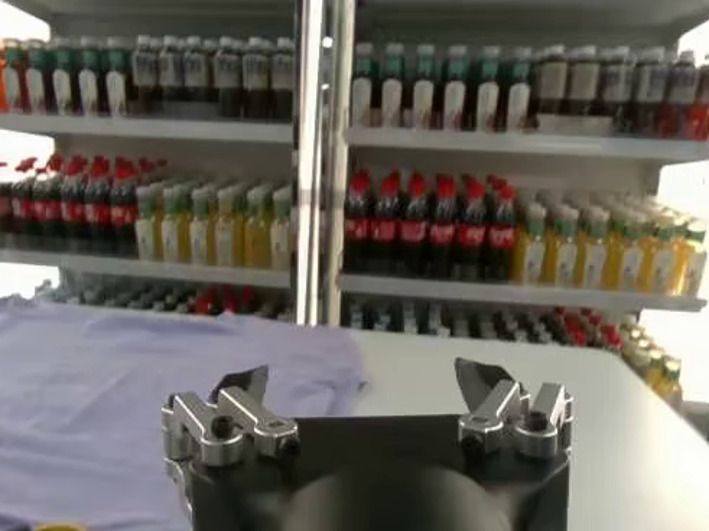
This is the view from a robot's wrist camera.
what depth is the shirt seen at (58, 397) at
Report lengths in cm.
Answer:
38.0 cm
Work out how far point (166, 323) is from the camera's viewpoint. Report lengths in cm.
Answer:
48.9 cm
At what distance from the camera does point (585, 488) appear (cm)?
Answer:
31.7 cm
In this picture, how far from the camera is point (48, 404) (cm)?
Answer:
37.0 cm
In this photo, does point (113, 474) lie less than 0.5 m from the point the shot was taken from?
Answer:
yes
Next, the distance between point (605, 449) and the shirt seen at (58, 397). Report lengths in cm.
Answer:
42.5 cm
